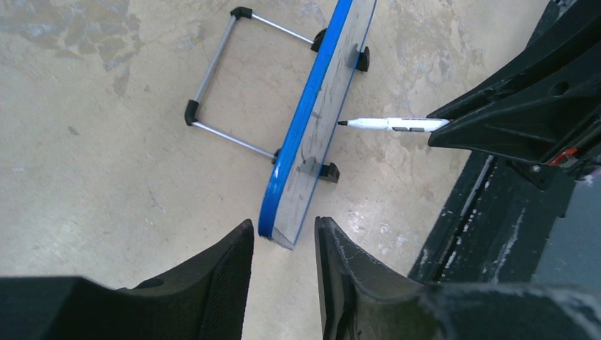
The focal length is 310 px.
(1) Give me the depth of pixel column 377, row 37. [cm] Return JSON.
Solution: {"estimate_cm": 39.7}
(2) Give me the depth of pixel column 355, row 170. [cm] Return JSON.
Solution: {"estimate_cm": 35.4}
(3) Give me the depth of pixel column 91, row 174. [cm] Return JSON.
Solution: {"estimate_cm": 28.2}
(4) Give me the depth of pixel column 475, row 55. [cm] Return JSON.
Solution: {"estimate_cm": 43.8}
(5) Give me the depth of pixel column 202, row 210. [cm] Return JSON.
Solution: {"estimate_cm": 30.2}
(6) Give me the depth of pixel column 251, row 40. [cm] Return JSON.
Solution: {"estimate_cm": 34.9}
